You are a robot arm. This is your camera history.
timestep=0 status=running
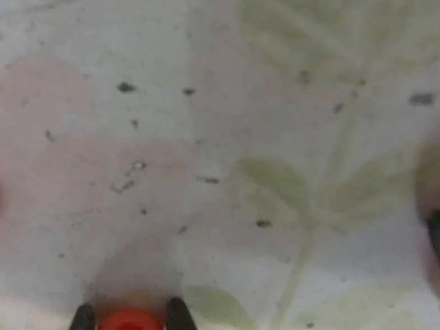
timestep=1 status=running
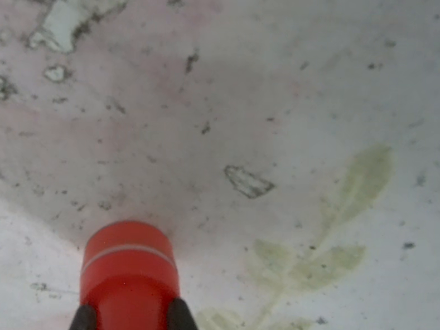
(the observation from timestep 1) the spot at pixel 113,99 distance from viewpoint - 3 inches
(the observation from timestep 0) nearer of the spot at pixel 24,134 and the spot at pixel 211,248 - the spot at pixel 24,134
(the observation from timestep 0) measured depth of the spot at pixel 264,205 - 3 inches
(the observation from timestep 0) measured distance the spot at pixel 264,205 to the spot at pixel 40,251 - 2 inches
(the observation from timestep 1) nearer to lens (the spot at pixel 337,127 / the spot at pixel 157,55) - the spot at pixel 157,55
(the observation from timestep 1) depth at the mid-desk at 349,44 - 3 inches
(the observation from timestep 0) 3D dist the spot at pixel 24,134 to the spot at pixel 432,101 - 3 inches
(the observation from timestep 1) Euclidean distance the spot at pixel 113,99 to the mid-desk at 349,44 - 2 inches
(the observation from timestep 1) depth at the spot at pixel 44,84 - 3 inches
